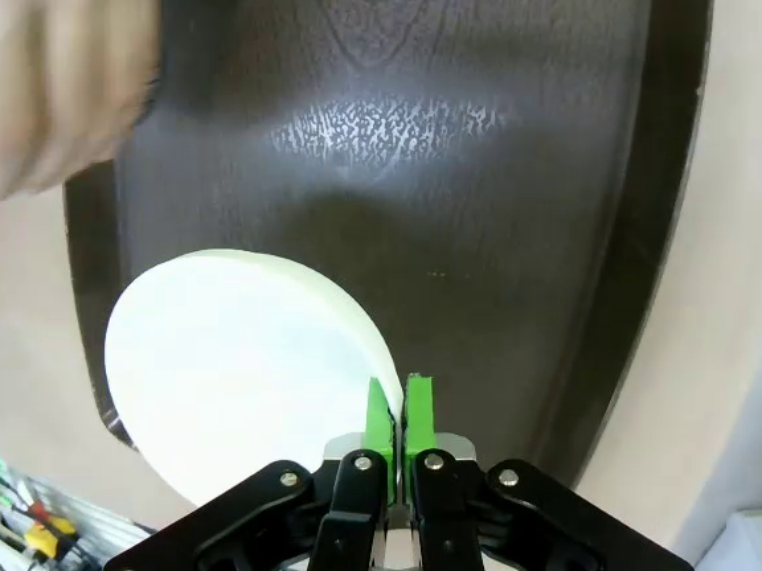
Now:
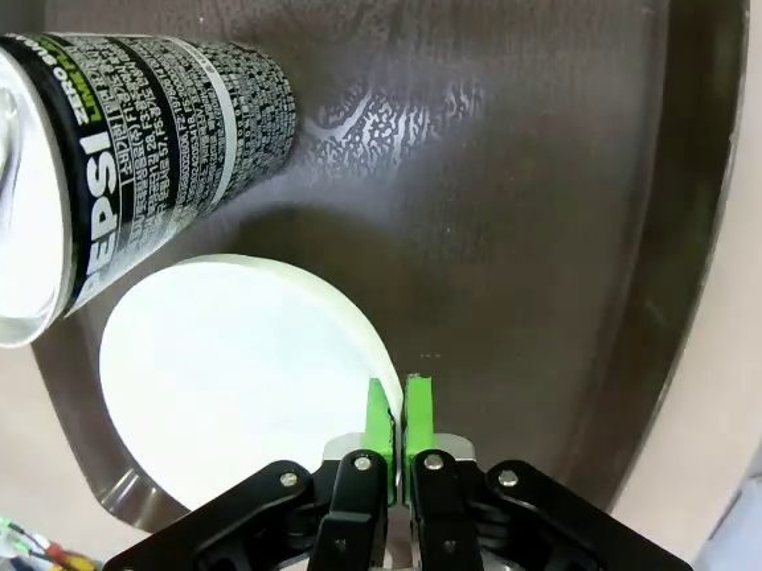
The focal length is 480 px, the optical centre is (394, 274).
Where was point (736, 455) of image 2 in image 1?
[717, 419]
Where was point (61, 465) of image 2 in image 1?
[70, 393]
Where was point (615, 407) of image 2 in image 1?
[602, 345]
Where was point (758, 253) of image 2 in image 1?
[733, 214]
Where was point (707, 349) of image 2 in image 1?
[687, 301]
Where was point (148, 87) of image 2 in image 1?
moved
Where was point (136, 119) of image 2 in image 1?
moved
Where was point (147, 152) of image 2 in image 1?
moved
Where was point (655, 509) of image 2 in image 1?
[638, 469]
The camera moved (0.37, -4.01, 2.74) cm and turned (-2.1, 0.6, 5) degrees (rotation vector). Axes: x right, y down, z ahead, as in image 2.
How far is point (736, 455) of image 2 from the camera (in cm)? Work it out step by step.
In image 1: (717, 419)
Lens distortion: too large to triangulate
Depth ≈ 20.4 cm
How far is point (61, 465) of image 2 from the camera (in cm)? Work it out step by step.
In image 1: (70, 393)
Lens distortion: too large to triangulate
Depth ≈ 27.6 cm
